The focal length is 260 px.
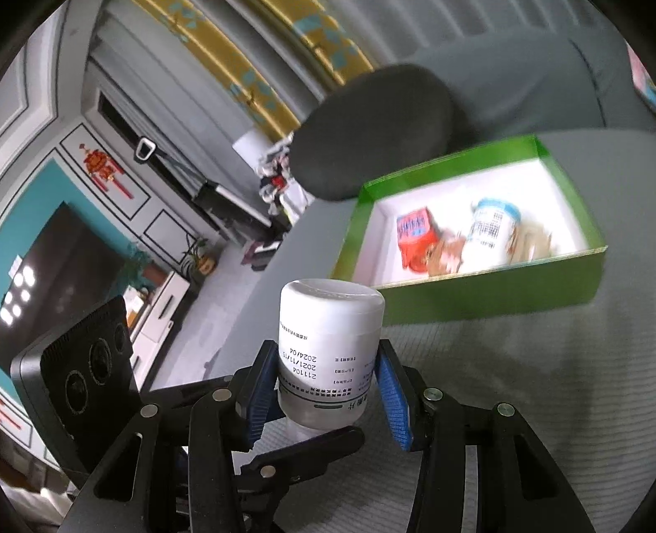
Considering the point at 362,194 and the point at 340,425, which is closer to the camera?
the point at 340,425

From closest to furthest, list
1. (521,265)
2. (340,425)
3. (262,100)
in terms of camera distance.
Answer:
1. (340,425)
2. (521,265)
3. (262,100)

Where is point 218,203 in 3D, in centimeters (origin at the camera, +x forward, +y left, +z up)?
(112.7, 52.4, 30.8)

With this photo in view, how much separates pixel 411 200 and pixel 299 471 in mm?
314

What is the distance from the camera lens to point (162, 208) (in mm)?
1818

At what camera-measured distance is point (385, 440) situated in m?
0.16

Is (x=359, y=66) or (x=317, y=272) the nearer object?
(x=317, y=272)

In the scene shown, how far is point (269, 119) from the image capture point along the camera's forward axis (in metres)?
0.99

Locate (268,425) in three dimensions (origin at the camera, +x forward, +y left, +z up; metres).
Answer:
(0.235, 0.065, -0.173)

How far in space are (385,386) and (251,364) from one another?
28.7 cm

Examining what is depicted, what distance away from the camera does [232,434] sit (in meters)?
0.06

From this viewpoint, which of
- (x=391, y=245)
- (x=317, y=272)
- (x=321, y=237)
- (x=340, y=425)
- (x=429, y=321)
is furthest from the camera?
(x=321, y=237)

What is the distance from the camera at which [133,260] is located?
156.1cm

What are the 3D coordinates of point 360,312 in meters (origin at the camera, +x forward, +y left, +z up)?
(0.086, -0.011, -0.015)

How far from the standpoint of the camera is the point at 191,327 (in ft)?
5.26

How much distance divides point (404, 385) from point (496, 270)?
0.11 m

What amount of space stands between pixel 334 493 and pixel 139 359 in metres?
1.87

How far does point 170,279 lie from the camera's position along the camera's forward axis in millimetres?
1647

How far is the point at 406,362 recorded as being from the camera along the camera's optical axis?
20.0 centimetres

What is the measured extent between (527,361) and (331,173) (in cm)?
40.8

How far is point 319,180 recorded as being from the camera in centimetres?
46.4

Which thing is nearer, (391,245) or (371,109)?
(391,245)

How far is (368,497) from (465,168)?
1.127 ft
